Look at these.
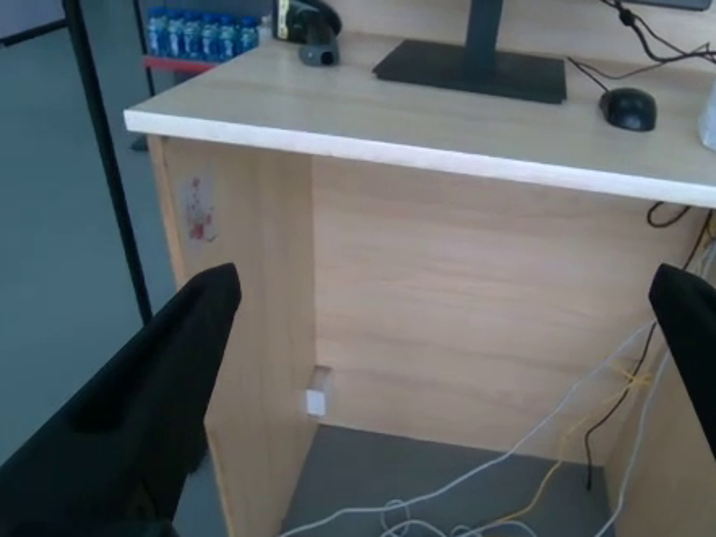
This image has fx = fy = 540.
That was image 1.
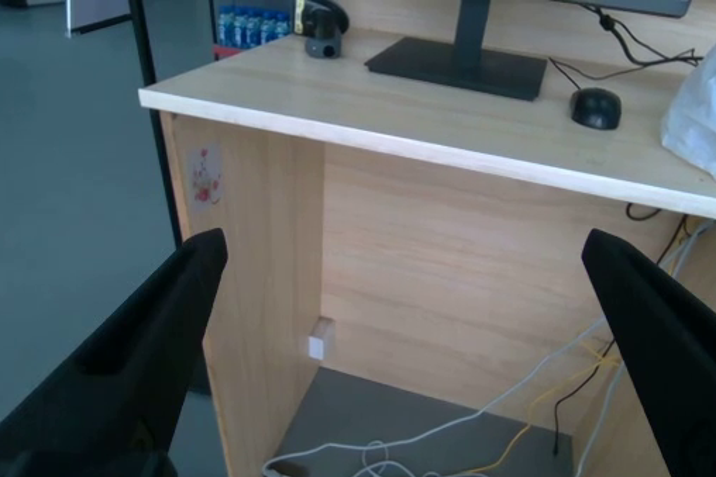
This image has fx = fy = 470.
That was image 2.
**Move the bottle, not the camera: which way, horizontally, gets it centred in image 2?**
right

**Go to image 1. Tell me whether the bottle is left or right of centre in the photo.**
left

